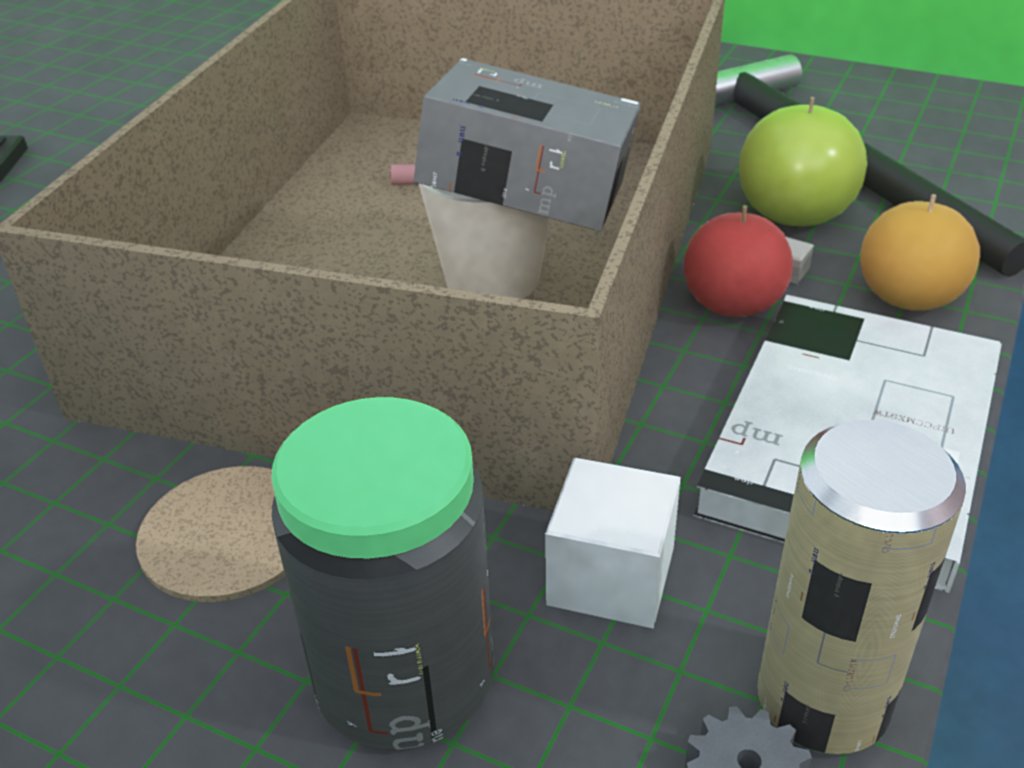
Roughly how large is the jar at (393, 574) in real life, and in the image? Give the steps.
Actual span ≈ 13.9 cm
Edges: (352, 401), (434, 741)
Span in pixels = √((434 − 352)² + (741 − 401)²) = 350 px
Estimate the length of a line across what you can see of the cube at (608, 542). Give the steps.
Actual span ≈ 6.6 cm
Edges: (593, 614), (625, 467)
Span in pixels = √((625 − 593)² + (614 − 467)²) = 150 px
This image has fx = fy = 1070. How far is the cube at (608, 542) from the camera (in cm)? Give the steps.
Depth = focal length × actual span / span in pixels = 1070 × 6.6 / 150 = 47.1 cm
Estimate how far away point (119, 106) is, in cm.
91.3
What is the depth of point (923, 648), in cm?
46.0
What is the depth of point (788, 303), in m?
0.625
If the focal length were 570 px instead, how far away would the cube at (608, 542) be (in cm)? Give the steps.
Depth = focal length × actual span / span in pixels = 570 × 6.6 / 150 = 25.1 cm
